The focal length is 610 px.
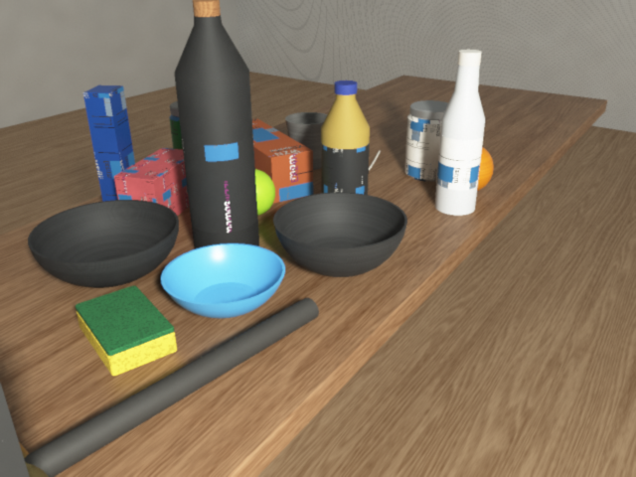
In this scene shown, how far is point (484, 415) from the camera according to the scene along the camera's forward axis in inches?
62.23

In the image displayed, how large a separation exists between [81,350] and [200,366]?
0.15m

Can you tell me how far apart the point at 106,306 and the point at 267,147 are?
41.4 centimetres

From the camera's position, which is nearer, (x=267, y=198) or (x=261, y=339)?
(x=261, y=339)

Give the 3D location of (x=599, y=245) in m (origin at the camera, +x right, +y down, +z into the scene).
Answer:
(1.110, 0.029, 2.416)

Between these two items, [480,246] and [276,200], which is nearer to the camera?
[276,200]

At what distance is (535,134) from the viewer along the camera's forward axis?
49.65 inches

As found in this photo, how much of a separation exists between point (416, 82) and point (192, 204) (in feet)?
3.57

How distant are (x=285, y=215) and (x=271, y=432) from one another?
0.33m

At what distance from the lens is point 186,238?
2.786ft

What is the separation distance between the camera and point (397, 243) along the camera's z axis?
72.4 cm

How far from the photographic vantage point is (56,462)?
469mm

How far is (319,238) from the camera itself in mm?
819

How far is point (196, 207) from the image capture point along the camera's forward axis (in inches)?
30.29

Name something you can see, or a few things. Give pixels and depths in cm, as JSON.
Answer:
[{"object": "box", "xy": [109, 135], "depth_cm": 87.4}, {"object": "bottle", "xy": [461, 140], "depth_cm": 86.0}, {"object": "bowl", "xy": [224, 279], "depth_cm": 73.6}, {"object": "jar", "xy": [423, 139], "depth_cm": 99.8}]

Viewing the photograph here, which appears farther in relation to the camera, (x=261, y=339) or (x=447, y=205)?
(x=447, y=205)

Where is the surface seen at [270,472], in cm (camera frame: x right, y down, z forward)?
(-11.0, 54.3, 142.2)

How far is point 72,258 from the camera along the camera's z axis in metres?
0.78
